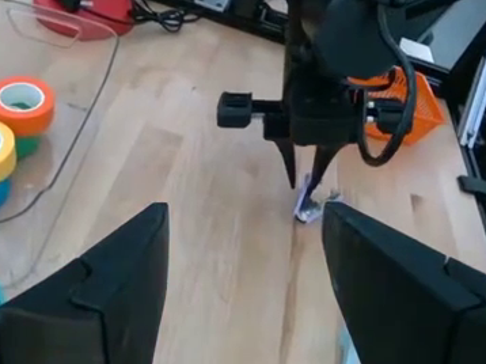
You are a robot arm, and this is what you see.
The distance from the fingertips to the green tape at (26, 143) is 36.7 cm.
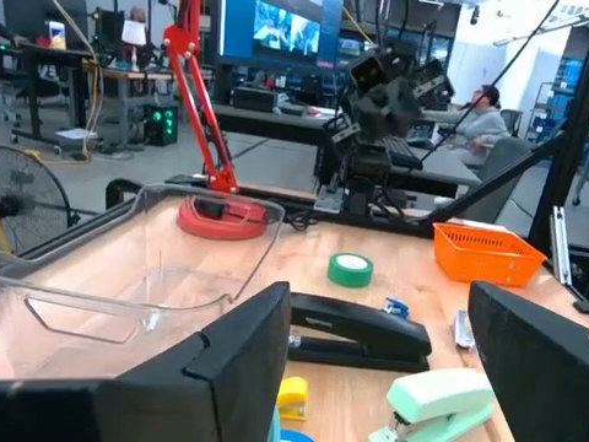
The distance from the fingertips to the black stapler at (389, 348) is 29.5 cm.
